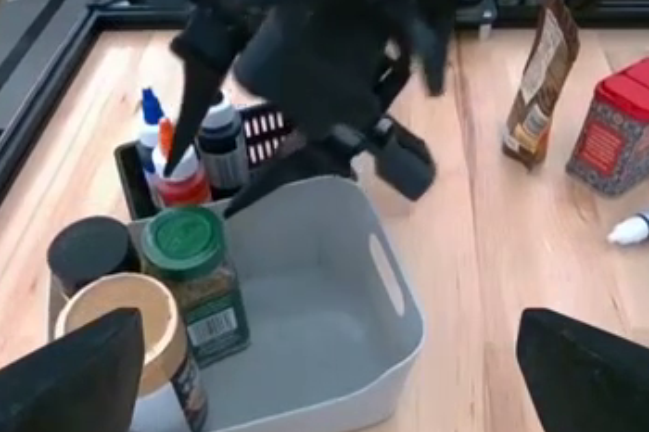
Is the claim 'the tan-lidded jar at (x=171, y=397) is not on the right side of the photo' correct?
Yes.
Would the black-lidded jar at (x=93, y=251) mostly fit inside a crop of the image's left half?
Yes.
